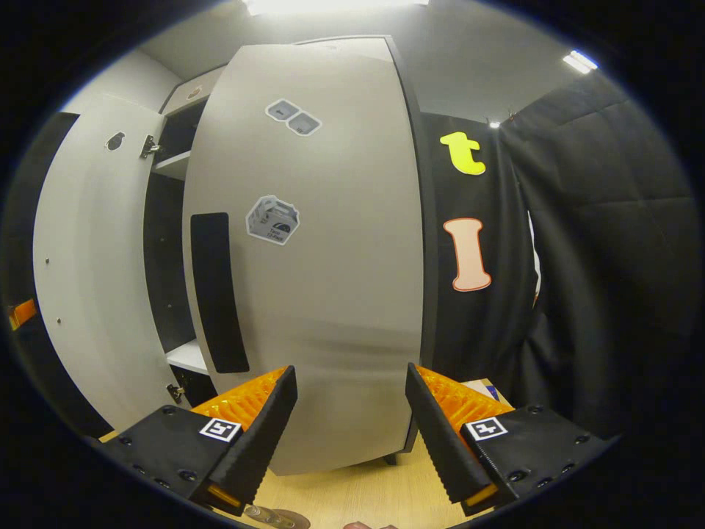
Operator: Does point (407,300) lie farther from the camera than point (166,192)?
Robot: nope
Operator: Answer this for the image: point (439,321) closer to the camera than point (380,360)?
Robot: nope
Operator: How far would I have to move to get from point (315,248) to point (166,192) in a straight line? [cm] Just the number.
Robot: 44.3
Operator: What distance separates point (315,248) from the camera? [cm] Just the number.
Robot: 25.4
Operator: What's the as-the-crow-flies distance from point (481,398) to point (439,321)? [cm] Just the number.
Robot: 80.2
